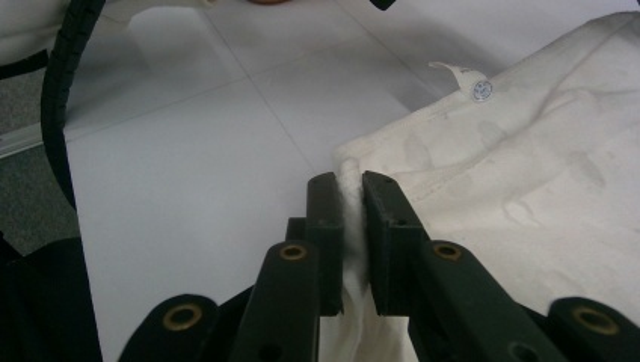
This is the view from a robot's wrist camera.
Input: Is pixel <24, 118> nearer the camera than pixel <187, 210> is?
1: Yes
2: No
Output: 2: No
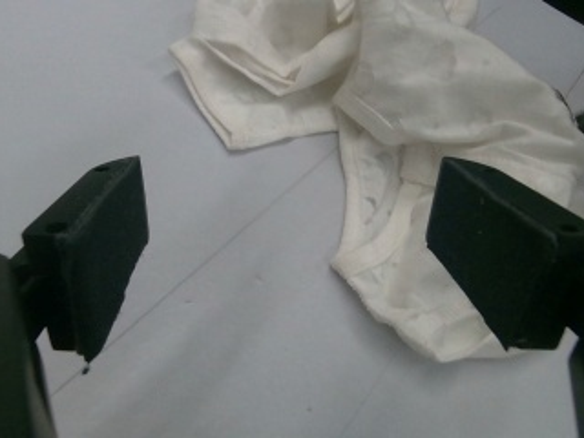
Input: Is pixel <519, 353> nearer the camera than pixel <530, 245> is?
1: Yes
2: No
Output: 2: No
